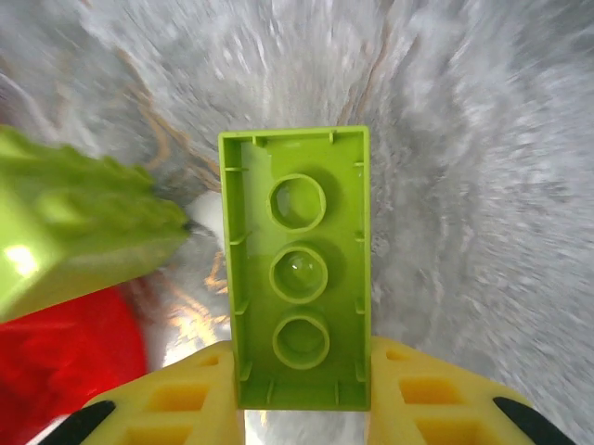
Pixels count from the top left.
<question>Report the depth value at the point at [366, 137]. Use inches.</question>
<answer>3.0 in</answer>
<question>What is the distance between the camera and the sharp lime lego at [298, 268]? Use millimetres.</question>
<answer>85 mm</answer>
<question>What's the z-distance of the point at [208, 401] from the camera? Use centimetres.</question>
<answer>6.4 cm</answer>
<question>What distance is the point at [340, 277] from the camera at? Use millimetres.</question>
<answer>85 mm</answer>
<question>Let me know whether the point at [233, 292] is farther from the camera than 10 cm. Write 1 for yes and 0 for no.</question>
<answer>0</answer>
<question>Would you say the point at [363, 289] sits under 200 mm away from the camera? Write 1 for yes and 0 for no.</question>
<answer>1</answer>
